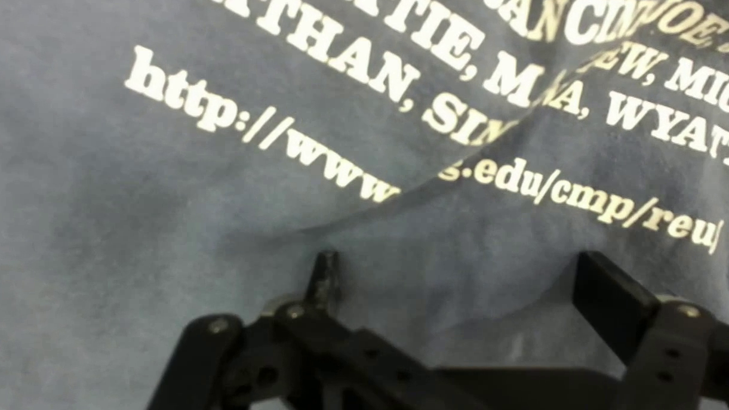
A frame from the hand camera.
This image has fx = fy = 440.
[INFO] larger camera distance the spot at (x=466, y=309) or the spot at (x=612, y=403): The spot at (x=466, y=309).
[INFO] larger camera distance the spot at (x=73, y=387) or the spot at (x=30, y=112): The spot at (x=73, y=387).
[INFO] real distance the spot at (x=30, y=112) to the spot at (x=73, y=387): 0.10 m.
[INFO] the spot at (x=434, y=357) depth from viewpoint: 0.16 m.
